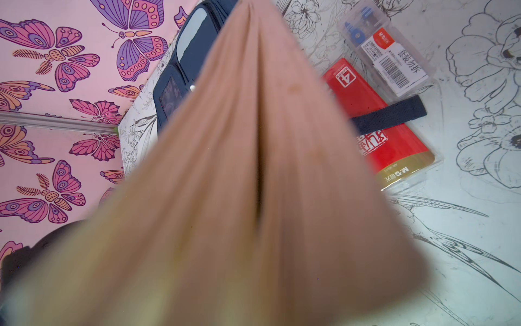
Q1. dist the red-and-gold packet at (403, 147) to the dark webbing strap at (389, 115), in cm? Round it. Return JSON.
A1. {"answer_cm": 4}

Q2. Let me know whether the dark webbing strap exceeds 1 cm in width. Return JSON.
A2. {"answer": true}

